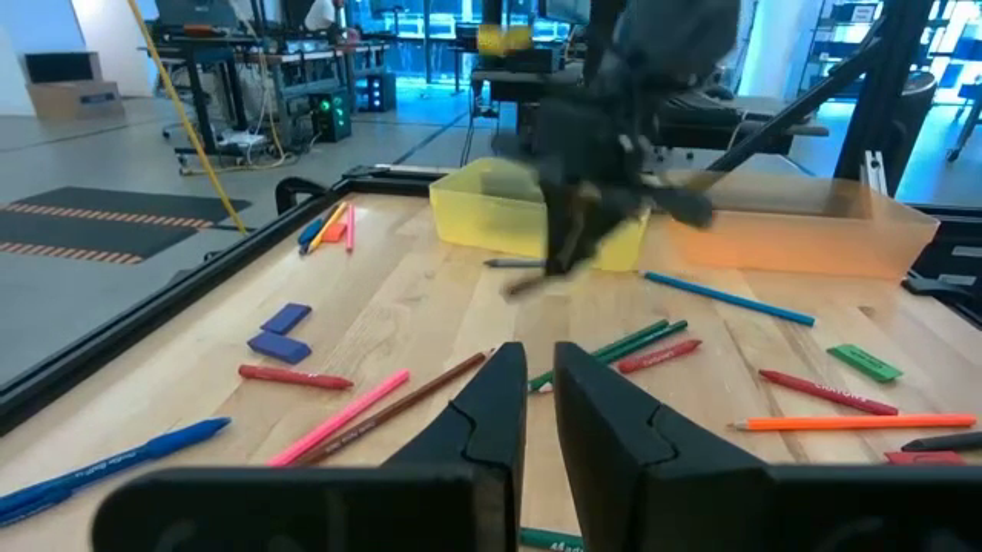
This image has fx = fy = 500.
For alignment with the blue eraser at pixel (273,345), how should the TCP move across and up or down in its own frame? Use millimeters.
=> left: 188 mm / down: 128 mm
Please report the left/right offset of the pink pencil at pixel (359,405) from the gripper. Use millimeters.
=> left: 102 mm
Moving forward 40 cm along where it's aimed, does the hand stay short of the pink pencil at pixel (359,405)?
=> no
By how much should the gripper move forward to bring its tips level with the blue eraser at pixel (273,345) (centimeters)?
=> 25.7 cm
